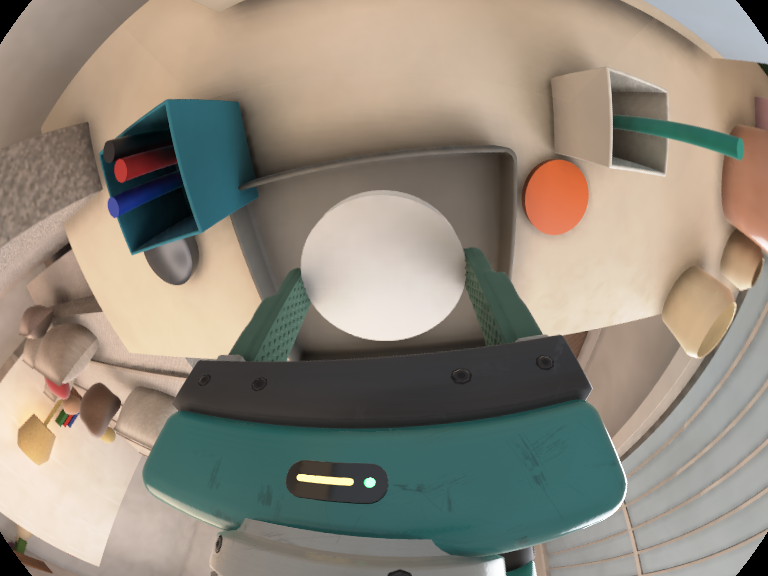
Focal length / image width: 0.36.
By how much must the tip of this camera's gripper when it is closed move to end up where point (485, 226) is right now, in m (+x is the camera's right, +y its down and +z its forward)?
(0.093, -0.048, 0.083)

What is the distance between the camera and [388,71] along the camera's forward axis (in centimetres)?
17.5

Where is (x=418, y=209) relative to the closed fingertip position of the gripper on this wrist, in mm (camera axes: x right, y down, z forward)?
(16, -28, -30)

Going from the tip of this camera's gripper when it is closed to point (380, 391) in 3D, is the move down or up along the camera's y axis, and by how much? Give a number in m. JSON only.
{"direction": "down", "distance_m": 0.031}

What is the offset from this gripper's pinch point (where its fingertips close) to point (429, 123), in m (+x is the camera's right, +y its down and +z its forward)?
(0.038, -0.129, 0.046)

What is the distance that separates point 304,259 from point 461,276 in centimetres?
8.3

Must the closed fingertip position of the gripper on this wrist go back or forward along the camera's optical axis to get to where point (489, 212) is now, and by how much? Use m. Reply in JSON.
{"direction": "forward", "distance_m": 0.076}

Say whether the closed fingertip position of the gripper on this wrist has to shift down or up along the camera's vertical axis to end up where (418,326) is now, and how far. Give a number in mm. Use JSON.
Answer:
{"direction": "down", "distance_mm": 31}

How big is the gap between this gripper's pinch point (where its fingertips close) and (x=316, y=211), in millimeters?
120

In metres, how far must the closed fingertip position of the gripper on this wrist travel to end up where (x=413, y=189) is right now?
0.11

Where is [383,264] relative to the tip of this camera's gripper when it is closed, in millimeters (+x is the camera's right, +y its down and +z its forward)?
(0, -3, -14)

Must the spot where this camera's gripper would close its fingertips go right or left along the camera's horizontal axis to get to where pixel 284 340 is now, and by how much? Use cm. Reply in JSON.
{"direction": "left", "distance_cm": 4.5}

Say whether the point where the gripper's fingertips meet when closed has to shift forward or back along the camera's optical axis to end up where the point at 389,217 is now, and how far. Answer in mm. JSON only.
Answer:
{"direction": "back", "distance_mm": 28}

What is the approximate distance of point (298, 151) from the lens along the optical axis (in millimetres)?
215

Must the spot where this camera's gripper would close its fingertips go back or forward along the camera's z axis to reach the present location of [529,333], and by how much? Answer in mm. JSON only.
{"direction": "back", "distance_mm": 72}

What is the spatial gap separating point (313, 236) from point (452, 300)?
8.2 centimetres

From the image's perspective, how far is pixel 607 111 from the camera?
11.0cm

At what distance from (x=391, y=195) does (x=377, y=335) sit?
0.08 m

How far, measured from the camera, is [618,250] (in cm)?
24.4

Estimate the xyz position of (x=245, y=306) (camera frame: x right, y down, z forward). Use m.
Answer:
(-0.172, 0.023, 0.310)
